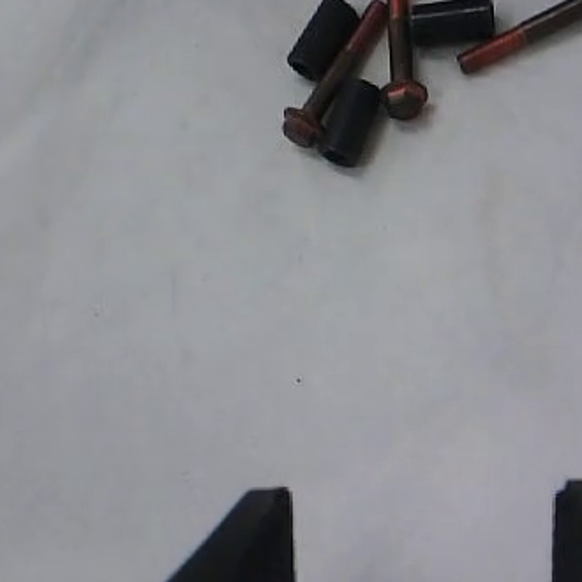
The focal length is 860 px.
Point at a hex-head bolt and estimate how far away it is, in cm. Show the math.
Location: (300, 122)
Endpoints: (291, 141), (374, 0)
Size in the image = √((374 - 291)² + (141 - 0)²) = 164 px
Real size ≈ 7.1 cm
Depth = focal length × real size / size in the image = 860 × 7.1 / 164 = 37.2 cm
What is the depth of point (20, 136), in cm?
39.6
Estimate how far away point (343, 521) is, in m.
0.32
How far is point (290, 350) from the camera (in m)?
0.34
